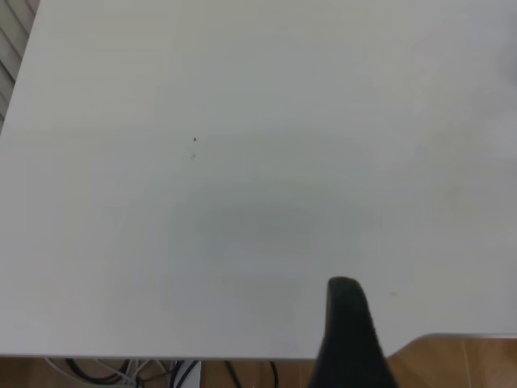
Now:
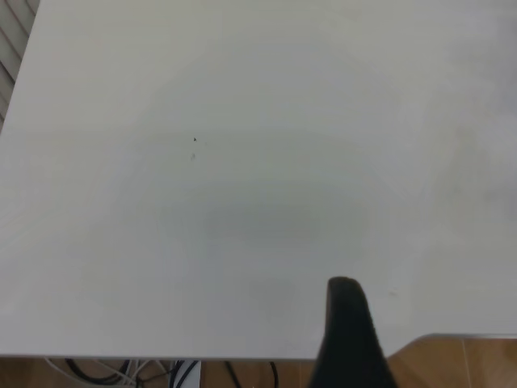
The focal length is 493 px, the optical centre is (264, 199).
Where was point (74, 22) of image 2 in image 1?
[74, 21]
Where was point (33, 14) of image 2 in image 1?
[33, 13]
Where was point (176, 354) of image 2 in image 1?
[176, 354]
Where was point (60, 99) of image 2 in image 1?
[59, 99]
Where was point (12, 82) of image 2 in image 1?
[12, 81]
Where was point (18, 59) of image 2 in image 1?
[18, 58]
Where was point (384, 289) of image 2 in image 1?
[383, 289]
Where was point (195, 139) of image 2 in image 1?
[194, 139]
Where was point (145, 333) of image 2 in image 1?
[144, 333]
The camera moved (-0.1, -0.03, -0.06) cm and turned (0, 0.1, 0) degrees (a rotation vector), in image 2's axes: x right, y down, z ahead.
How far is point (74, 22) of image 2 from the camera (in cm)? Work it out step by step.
In image 1: (74, 21)
Lens distortion: small
Without the rotation = (74, 21) rotated by (0, -0.1, 0) degrees = (73, 21)
Disparity in x = 73 - 74 = -1 px, too small to triangulate
Depth ≈ 63.3 cm
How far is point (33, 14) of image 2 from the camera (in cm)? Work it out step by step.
In image 1: (33, 13)
Lens distortion: small
Without the rotation = (33, 13) rotated by (0, -0.1, 0) degrees = (32, 13)
Disparity in x = 32 - 33 = -1 px, too small to triangulate
Depth ≈ 71.5 cm
